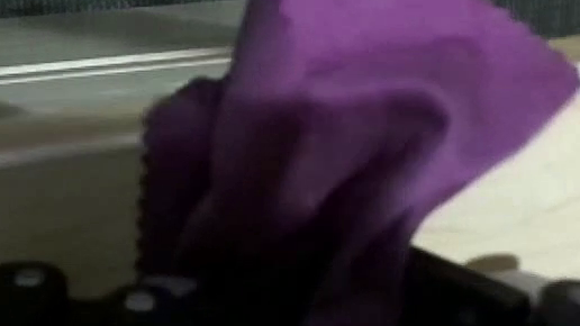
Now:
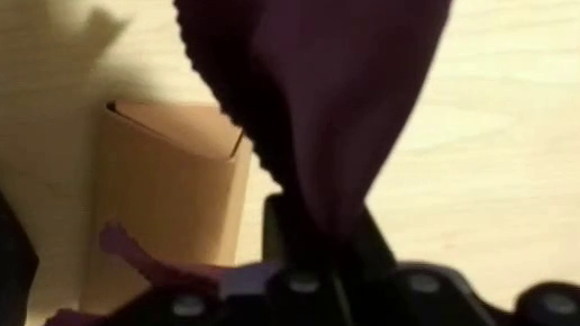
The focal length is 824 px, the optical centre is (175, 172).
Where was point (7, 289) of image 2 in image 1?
out of view
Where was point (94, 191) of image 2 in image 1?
out of view
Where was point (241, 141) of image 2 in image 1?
out of view
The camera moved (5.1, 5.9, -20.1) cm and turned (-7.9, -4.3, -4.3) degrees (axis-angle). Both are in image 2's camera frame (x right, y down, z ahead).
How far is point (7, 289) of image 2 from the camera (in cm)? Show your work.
Match in image 1: out of view, so can't triangulate
Depth by eye ≈ 35.1 cm
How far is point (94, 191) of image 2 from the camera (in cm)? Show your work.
Match in image 1: out of view, so can't triangulate
Depth by eye ≈ 38.5 cm
